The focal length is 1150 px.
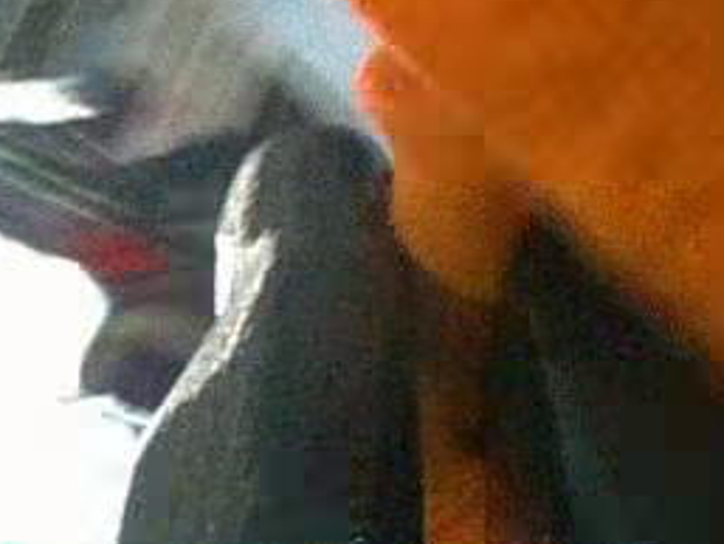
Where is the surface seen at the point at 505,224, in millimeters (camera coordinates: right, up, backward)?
(9, 3, -70)

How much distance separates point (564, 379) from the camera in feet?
0.209

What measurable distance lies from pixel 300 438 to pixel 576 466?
14 millimetres

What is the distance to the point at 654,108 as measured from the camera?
0.183 feet

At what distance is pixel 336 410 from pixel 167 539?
11mm

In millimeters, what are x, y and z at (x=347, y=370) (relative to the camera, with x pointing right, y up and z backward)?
(-1, -5, -64)

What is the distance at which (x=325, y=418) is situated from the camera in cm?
6.2

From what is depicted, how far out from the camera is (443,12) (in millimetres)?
57

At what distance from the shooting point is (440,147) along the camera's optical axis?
6.8 cm

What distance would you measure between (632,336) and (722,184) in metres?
0.012

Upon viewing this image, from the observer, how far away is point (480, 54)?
0.058 metres

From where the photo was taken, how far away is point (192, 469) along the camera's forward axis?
0.063m

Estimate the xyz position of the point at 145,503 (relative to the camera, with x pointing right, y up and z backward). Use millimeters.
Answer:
(-12, -12, -64)

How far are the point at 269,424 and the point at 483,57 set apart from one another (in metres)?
0.022

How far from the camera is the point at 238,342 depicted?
66 millimetres

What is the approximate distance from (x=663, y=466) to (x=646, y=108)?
0.061ft

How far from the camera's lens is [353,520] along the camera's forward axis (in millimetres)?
61

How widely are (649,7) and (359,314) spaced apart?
0.95 inches
